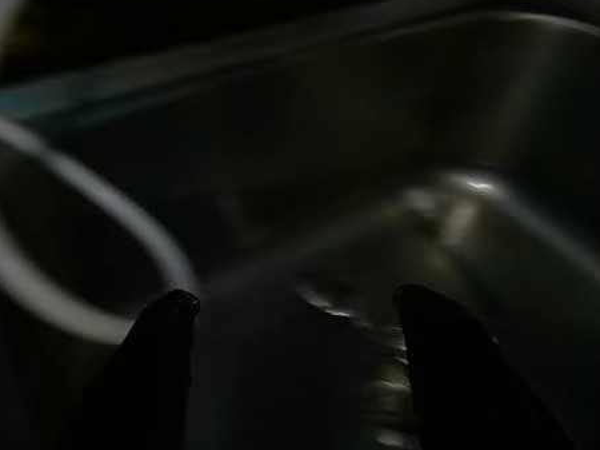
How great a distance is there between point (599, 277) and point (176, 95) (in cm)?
39.3

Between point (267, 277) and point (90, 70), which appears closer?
point (90, 70)

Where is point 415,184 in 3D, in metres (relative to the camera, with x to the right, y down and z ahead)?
(0.110, -0.039, 0.533)

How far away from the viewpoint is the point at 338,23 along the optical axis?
0.382 m

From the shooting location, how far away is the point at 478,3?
0.454 metres

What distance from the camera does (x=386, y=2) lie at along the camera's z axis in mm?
411

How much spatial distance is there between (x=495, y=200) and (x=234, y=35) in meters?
0.314

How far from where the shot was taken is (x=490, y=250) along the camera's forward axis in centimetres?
50.1

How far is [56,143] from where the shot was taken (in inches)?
11.54

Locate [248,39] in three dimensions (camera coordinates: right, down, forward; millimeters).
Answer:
(-33, -119, 348)

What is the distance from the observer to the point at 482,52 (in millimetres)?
471

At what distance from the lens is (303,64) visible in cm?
37.5

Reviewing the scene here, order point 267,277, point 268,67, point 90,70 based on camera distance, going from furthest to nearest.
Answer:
point 267,277
point 268,67
point 90,70

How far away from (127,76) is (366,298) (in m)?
0.251

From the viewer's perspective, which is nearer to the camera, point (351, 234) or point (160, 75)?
point (160, 75)

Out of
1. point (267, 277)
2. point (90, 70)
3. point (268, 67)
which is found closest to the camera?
point (90, 70)

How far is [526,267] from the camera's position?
1.612ft

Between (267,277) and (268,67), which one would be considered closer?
(268,67)

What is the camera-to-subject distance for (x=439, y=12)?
0.434 metres

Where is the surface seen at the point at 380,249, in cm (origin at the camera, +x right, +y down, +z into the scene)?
(7.0, 2.1, 48.5)

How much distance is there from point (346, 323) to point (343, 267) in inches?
2.29

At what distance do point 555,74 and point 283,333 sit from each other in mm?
316

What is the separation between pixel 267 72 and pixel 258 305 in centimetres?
17.5
